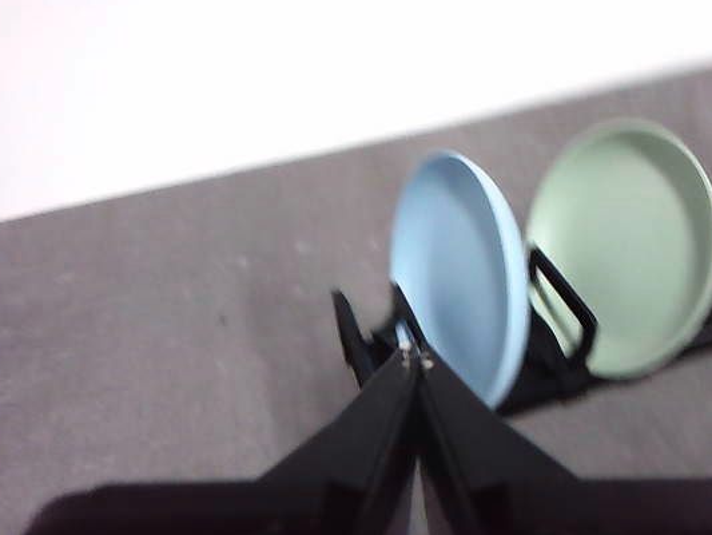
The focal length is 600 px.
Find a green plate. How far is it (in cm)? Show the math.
Location: (624, 217)
Edge pixels: (582, 135), (684, 346)
Span in pixels = sqrt((684 - 582)^2 + (346 - 135)^2) = 234 px
Actual span ≈ 19.9 cm
Distance from the camera = focal length * actual span / span in pixels = 600 * 19.9 / 234 = 51.0 cm
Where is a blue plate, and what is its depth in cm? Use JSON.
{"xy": [457, 254], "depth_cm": 48.2}
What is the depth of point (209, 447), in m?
0.476
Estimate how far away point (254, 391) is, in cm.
51.5
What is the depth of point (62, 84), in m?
0.677
